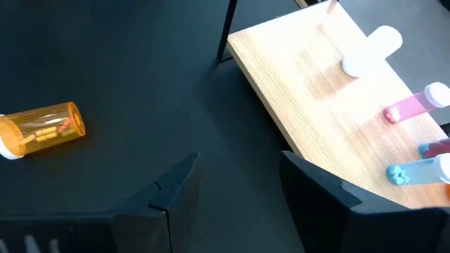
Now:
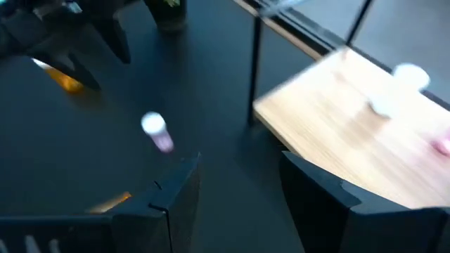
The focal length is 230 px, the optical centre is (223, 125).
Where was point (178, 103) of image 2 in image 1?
[145, 19]
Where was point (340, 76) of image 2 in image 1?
[321, 29]
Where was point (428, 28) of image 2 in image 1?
[407, 19]
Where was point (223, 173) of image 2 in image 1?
[182, 102]
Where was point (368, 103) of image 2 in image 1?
[340, 61]
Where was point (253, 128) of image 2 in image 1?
[222, 62]
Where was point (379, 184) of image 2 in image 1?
[328, 136]
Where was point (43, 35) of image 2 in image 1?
out of view
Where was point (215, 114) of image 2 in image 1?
[185, 40]
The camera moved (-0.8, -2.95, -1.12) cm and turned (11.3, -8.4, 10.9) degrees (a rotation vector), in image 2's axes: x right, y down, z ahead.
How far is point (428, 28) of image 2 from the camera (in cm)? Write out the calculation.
Same point in image 1: (407, 19)
Lens distortion: small
Without the rotation = (407, 19) rotated by (-11.3, 8.4, -10.9) degrees = (428, 24)
Disparity in y = 24 − 28 = -4 px, too small to triangulate
Estimated depth ≈ 171.7 cm
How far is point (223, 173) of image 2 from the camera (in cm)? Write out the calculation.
Same point in image 1: (182, 102)
Lens distortion: small
Without the rotation = (182, 102) rotated by (-11.3, 8.4, -10.9) degrees = (217, 152)
Disparity in y = 152 − 173 = -21 px
Pixels from centre = 152 − 125 = 27 px
Depth = (focal length × move down − pixels from centre × move ahead) / disparity = (230 × (-2.95) − 27 × (-1.12)) / (-21) = (-678.5 − (-30.24)) / (-21) = -648.26 / (-21) = 30.9 cm
